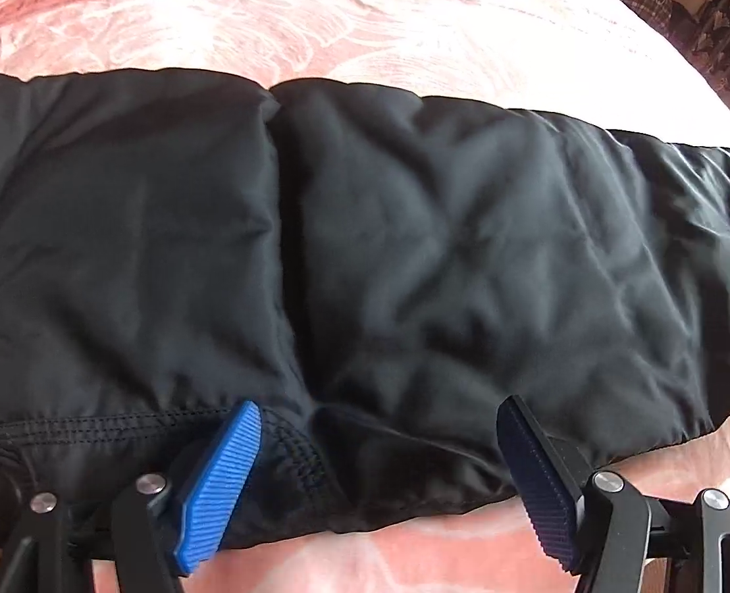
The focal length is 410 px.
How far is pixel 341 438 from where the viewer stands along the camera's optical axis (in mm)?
120

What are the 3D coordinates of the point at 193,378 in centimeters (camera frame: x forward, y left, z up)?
(11.6, 5.3, -2.5)

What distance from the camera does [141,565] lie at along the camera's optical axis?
1.88 inches

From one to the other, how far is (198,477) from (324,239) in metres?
0.088

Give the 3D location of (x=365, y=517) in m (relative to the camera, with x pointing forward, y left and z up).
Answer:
(0.114, 0.000, -0.070)

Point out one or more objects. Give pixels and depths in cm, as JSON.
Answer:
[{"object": "pink bed cover", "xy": [313, 12], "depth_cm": 28.0}]

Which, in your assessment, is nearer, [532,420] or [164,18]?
[532,420]

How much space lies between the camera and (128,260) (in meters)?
0.126

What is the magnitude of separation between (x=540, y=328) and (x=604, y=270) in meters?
0.050

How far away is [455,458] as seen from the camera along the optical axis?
0.116 meters

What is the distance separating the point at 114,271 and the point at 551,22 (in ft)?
1.676

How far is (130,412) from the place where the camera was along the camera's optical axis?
10.8 cm

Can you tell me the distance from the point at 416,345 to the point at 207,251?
0.078 m

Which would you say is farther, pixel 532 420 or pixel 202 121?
pixel 202 121

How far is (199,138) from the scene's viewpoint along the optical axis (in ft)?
0.468

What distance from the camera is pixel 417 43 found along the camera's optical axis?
27.4 centimetres

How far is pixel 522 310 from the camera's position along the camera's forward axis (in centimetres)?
14.1

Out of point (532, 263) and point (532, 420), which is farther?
point (532, 263)
